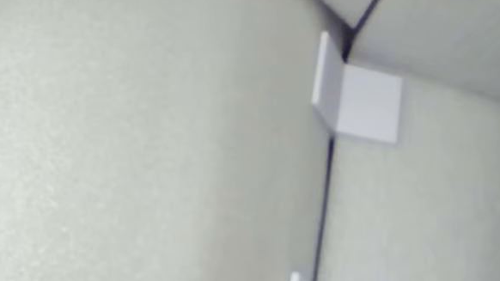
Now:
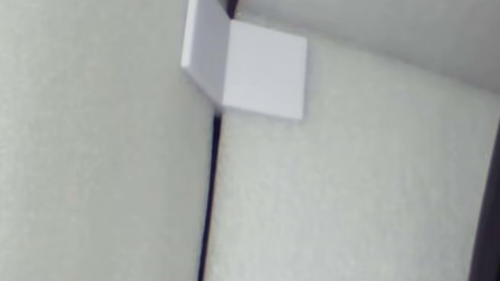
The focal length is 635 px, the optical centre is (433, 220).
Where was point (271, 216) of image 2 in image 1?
[370, 218]
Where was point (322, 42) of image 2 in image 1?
[414, 80]
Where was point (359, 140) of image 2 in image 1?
[441, 160]
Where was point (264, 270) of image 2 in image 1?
[364, 260]
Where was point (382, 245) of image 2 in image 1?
[456, 246]
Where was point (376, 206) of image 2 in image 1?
[452, 214]
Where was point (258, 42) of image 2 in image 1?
[364, 81]
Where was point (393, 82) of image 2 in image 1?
[470, 113]
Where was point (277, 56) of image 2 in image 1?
[379, 92]
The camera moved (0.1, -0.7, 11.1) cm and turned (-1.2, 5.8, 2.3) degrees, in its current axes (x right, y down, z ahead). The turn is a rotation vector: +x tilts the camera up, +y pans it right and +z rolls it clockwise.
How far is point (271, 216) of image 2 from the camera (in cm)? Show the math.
Match in image 1: (370, 218)
Lens distortion: small
Corrected for the turn = (370, 218) rotated by (1.2, -5.8, -2.3) degrees = (304, 208)
Parallax in x = 304 - 271 = 33 px
Pixels from centre = 304 - 433 = -129 px
Depth = (focal length × move right - pixels from centre × move ahead) / parallax = (635 × 0.1 - (-129) × 11.1) / 33 = (63.5 - (-1431.9)) / 33 = 1495.4 / 33 = 45.3 cm
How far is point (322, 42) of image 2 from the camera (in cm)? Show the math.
Match in image 1: (414, 80)
Lens distortion: small
Corrected for the turn = (414, 80) rotated by (1.2, -5.8, -2.3) degrees = (343, 67)
Parallax in y = 67 - 42 = 25 px
Pixels from centre = 67 - 220 = -153 px
Depth = (focal length × move down - pixels from centre × move ahead) / parallax = (635 × (-0.7) - (-153) × 11.1) / 25 = (-444.5 - (-1698.3)) / 25 = 1253.8 / 25 = 50.2 cm
